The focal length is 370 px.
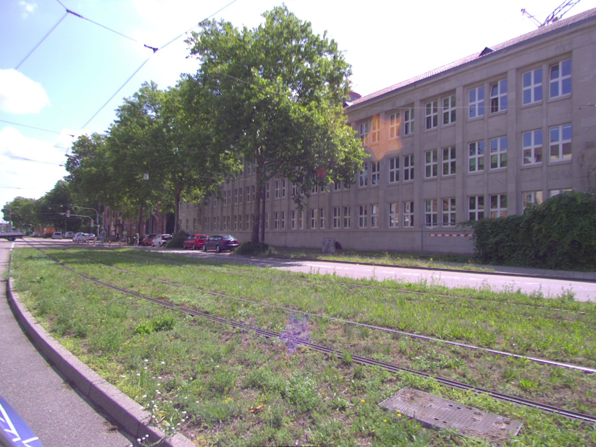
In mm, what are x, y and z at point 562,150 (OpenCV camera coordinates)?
(14633, -3936, 20698)

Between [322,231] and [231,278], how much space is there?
81.5 ft

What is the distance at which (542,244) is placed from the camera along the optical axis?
52.6 feet

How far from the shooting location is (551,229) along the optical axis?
15525 millimetres

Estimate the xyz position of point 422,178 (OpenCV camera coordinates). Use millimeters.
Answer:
(9129, -3161, 27324)

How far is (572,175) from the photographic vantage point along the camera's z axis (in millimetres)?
20085

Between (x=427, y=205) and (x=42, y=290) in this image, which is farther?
(x=427, y=205)

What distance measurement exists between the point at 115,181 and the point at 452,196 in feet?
128

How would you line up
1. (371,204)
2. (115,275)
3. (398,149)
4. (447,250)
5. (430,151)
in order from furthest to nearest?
(371,204) > (398,149) > (430,151) > (447,250) > (115,275)

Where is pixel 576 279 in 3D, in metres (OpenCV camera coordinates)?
(9.44, 1.86, 12.70)

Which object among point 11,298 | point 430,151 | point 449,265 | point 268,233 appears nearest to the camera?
point 11,298

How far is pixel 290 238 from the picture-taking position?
39616mm

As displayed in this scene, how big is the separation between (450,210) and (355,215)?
8.70 metres

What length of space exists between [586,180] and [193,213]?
53185 millimetres

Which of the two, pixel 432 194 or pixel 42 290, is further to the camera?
pixel 432 194

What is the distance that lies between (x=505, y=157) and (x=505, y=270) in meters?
10.3

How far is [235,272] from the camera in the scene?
12.9 m

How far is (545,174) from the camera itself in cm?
2109

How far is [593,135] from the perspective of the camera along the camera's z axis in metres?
19.2

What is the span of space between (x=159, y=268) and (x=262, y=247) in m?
13.1

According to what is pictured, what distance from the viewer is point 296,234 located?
38.7 metres

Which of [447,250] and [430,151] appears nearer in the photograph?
[447,250]

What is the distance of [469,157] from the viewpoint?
81.4 ft
